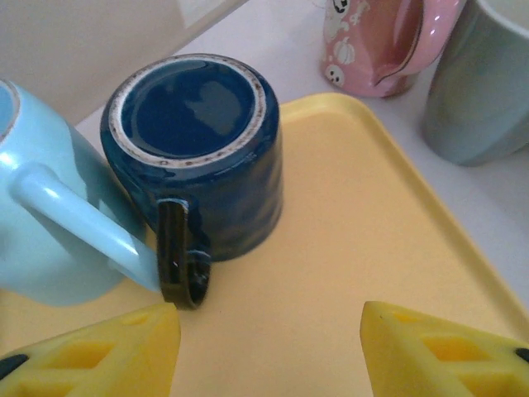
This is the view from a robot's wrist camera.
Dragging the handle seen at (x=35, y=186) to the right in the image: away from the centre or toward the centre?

Toward the centre

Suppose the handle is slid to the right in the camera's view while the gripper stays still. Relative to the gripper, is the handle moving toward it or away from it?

Toward it

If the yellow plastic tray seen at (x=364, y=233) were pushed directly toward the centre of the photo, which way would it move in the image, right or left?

Left

